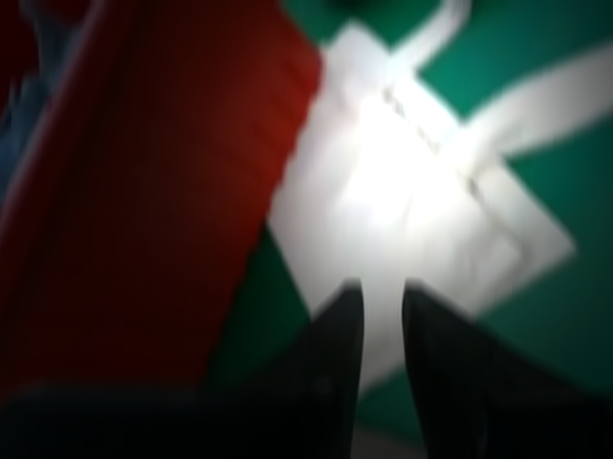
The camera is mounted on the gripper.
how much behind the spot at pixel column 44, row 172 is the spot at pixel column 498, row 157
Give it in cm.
5.6

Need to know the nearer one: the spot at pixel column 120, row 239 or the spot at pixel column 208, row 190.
spot at pixel column 120, row 239

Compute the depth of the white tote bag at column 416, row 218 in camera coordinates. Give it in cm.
31.0

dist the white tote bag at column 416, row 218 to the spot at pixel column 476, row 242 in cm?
5.1

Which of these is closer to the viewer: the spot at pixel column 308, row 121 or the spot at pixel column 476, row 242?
spot at pixel column 476, row 242

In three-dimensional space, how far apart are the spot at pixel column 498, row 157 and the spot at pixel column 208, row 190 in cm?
22.3

